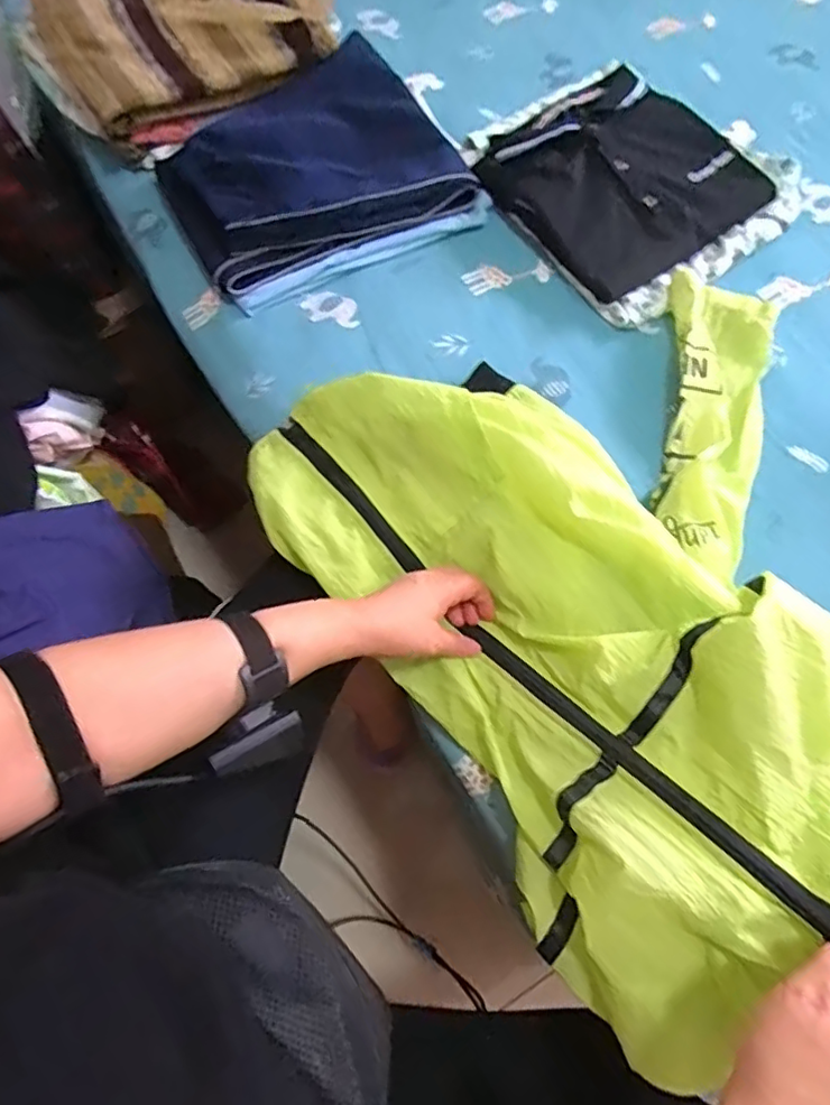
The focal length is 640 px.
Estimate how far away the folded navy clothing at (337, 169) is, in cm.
69.4
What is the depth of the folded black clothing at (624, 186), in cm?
68.9
